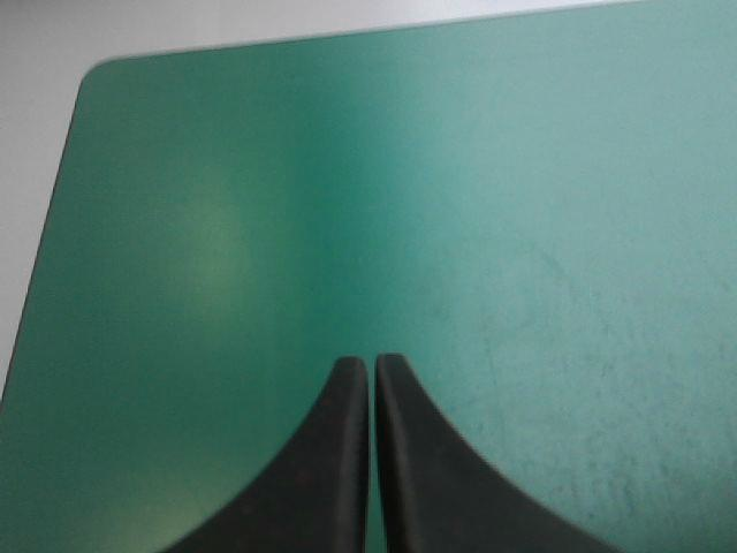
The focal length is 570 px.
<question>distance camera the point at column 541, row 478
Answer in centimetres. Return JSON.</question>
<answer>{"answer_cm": 34.8}</answer>
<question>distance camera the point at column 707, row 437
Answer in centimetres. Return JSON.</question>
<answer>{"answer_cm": 34.3}</answer>
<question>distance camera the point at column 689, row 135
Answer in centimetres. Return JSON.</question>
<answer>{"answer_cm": 43.5}</answer>
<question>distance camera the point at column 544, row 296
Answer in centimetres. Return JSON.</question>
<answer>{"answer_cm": 39.6}</answer>
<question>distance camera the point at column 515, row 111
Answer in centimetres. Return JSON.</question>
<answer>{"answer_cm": 46.3}</answer>
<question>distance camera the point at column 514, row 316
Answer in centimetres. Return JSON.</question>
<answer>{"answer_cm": 39.3}</answer>
